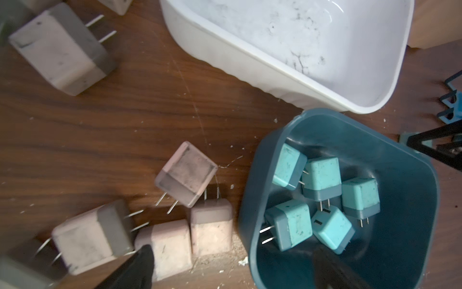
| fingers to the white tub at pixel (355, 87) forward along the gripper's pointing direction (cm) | 14.3 |
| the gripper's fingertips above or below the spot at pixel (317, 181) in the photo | below |
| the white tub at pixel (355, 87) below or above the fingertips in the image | above |
